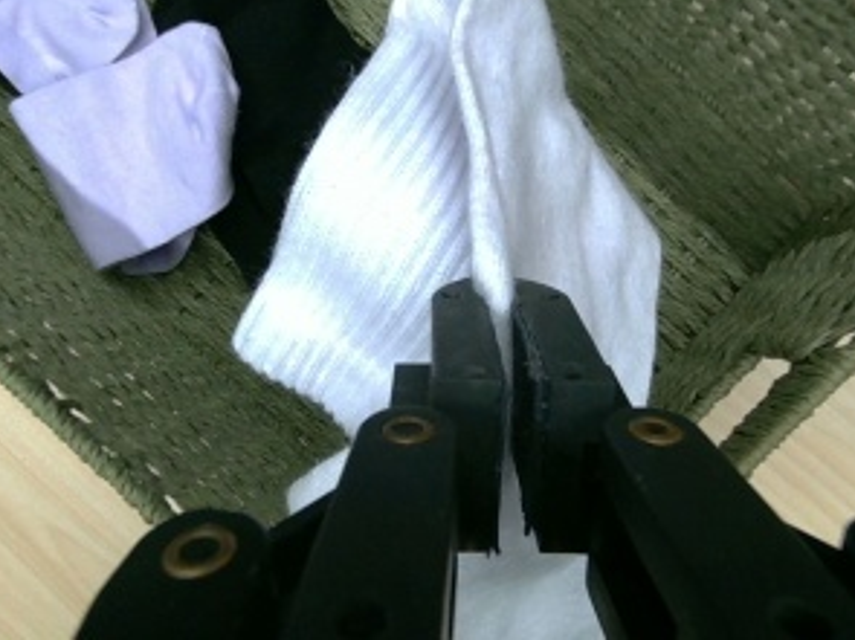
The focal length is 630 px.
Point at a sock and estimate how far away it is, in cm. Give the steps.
Pixel: (140, 183)
Opposite edges: (59, 198), (234, 120)
Size in pixels = √((234 - 59)² + (198 - 120)²) = 192 px
Real size ≈ 8.1 cm
Depth = focal length · real size / size in pixels = 630 · 8.1 / 192 = 26.6 cm
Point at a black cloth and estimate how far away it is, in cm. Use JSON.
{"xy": [297, 53], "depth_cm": 27.9}
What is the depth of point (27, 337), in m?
0.202
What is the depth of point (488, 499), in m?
0.081
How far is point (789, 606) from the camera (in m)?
0.048
